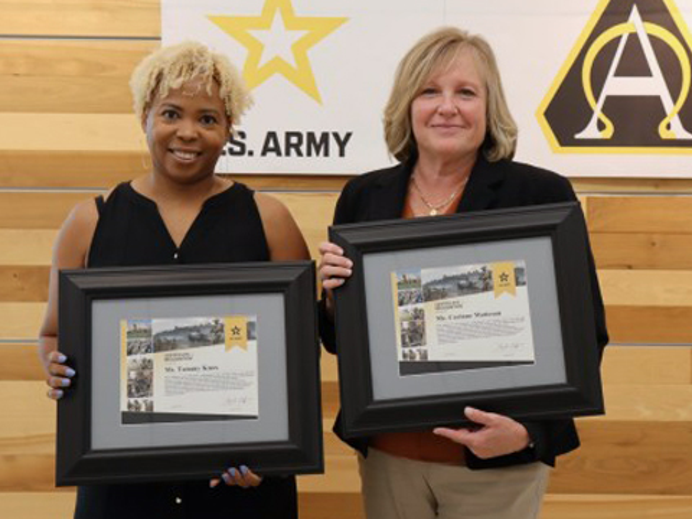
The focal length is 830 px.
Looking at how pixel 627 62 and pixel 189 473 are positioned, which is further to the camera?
pixel 627 62

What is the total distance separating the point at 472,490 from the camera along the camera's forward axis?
1.62 m

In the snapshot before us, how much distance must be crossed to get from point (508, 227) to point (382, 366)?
0.35 metres

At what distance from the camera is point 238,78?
1761 mm

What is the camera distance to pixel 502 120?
1687 millimetres

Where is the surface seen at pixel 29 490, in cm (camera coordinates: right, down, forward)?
(-106, 77, 280)

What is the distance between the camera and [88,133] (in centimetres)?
274

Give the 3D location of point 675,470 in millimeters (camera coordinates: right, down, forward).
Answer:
(1090, 699, 2719)

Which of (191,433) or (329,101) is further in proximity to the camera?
(329,101)

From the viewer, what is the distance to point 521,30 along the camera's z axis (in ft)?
8.60

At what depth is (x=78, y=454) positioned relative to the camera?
5.15 ft

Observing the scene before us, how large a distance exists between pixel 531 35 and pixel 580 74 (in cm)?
20

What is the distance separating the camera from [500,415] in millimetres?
1501

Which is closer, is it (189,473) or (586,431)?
(189,473)

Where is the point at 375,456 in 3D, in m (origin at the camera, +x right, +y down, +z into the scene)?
(0.06, 0.41, 1.74)

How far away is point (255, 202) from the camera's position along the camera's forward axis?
5.92ft

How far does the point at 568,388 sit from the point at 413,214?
1.58ft

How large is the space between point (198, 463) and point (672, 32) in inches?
79.6

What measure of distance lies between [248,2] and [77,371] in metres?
1.48

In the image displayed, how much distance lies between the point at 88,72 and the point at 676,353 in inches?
84.4

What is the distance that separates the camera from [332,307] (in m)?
1.72
